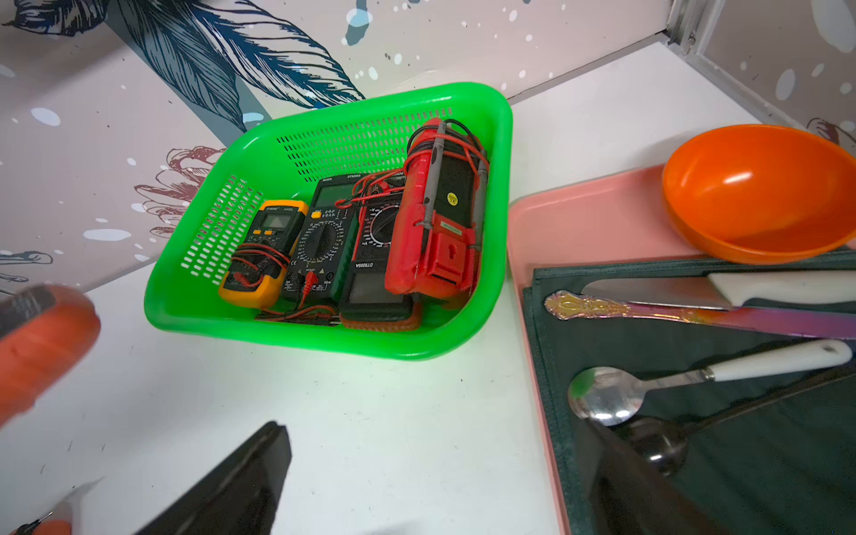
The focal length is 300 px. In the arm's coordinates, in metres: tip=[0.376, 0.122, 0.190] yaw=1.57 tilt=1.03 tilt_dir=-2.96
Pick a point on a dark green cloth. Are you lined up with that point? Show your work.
Dark green cloth: at (768, 472)
Spot straight below the gripper: (495, 450)
Gap right in the image ≈ 0.167 m
Gap up in the image ≈ -0.010 m
Image right, in the arm's axes = (cos(yaw), sin(yaw)) = (cos(1.57), sin(1.57)) = (0.001, 1.000)
Image up, in the arm's axes = (-sin(yaw), cos(yaw)) = (-1.000, 0.001)
Move = gap right * image right + gap up * image up = 0.167 * (0.001, 1.000) + (-0.010) * (-1.000, 0.001) = (0.010, 0.167) m
Goal = tip + move = (0.376, 0.122) + (0.010, 0.167) = (0.386, 0.289) m
Length of the move = sqrt(0.010^2 + 0.167^2) = 0.167 m
Lined up (within 0.02 m)? 0.167 >= 0.02, so no
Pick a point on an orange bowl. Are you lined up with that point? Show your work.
Orange bowl: at (759, 184)
Spot straight below the gripper: (495, 450)
Gap right in the image ≈ 0.229 m
Gap up in the image ≈ 0.171 m
Image right, in the arm's axes = (cos(yaw), sin(yaw)) = (cos(1.57), sin(1.57)) = (0.001, 1.000)
Image up, in the arm's axes = (-sin(yaw), cos(yaw)) = (-1.000, 0.001)
Move = gap right * image right + gap up * image up = 0.229 * (0.001, 1.000) + 0.171 * (-1.000, 0.001) = (-0.171, 0.229) m
Goal = tip + move = (0.376, 0.122) + (-0.171, 0.229) = (0.205, 0.351) m
Length of the move = sqrt((-0.171)^2 + 0.229^2) = 0.286 m
Lined up (within 0.02 m)? 0.286 >= 0.02, so no
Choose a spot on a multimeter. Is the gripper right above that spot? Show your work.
Multimeter: at (251, 285)
Spot straight below the gripper: (495, 450)
Gap right in the image ≈ -0.255 m
Gap up in the image ≈ 0.150 m
Image right, in the arm's axes = (cos(yaw), sin(yaw)) = (cos(1.57), sin(1.57)) = (0.001, 1.000)
Image up, in the arm's axes = (-sin(yaw), cos(yaw)) = (-1.000, 0.001)
Move = gap right * image right + gap up * image up = -0.255 * (0.001, 1.000) + 0.150 * (-1.000, 0.001) = (-0.150, -0.255) m
Goal = tip + move = (0.376, 0.122) + (-0.150, -0.255) = (0.226, -0.133) m
Length of the move = sqrt((-0.150)^2 + (-0.255)^2) = 0.296 m
Lined up (within 0.02 m)? 0.296 >= 0.02, so no
